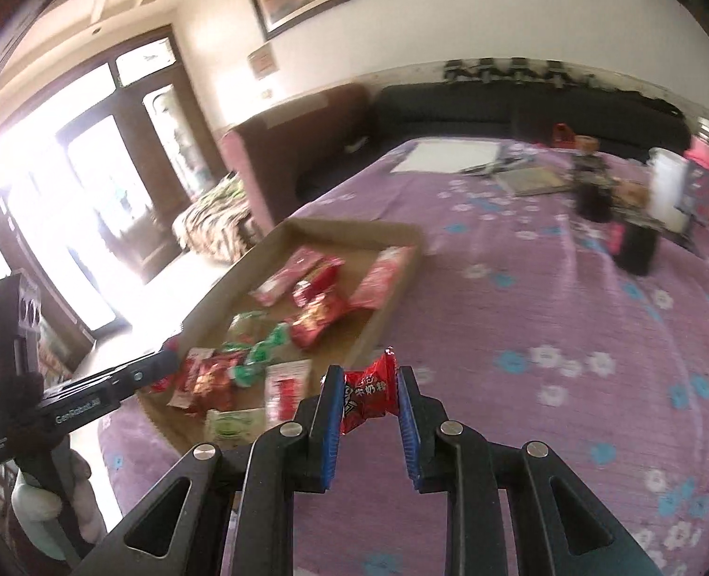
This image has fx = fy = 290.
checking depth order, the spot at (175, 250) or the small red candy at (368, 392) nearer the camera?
small red candy at (368, 392)

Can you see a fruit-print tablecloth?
Nope

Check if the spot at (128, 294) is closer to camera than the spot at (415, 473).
Nope

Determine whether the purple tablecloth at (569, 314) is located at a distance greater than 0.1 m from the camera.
Yep

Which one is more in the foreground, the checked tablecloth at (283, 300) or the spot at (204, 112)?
No checked tablecloth in view

